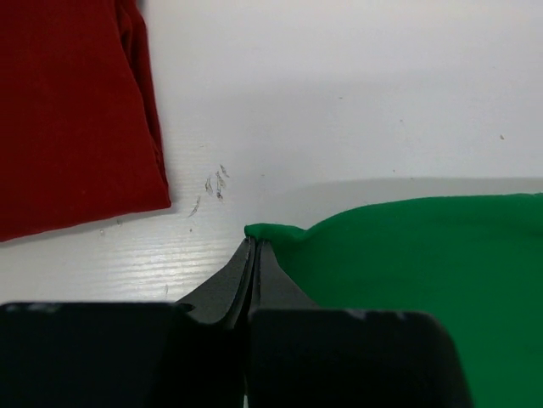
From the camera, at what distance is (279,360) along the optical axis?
1.18 inches

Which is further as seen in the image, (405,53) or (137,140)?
(405,53)

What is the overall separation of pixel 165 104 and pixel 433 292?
0.785ft

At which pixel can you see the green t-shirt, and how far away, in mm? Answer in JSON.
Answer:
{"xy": [407, 255], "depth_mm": 232}

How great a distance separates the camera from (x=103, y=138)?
0.204 meters

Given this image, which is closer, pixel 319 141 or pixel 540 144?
pixel 319 141

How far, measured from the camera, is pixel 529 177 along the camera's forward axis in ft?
0.906

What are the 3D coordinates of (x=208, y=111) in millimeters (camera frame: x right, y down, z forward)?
(-47, -71, 252)

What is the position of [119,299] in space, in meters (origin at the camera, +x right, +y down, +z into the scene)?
(-0.100, 0.062, 0.218)

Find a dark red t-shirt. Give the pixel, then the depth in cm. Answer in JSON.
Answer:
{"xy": [72, 110], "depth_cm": 20.2}

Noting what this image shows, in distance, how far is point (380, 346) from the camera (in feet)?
0.100

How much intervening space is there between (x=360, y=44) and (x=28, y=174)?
0.867 feet

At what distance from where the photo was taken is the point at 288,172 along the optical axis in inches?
9.85

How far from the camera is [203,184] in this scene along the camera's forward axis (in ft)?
0.789

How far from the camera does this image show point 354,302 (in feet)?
0.737

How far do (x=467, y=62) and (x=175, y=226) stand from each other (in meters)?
0.287

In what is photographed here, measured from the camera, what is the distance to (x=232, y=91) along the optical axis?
0.845 feet

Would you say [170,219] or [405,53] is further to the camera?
[405,53]

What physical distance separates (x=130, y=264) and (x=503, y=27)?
381 mm
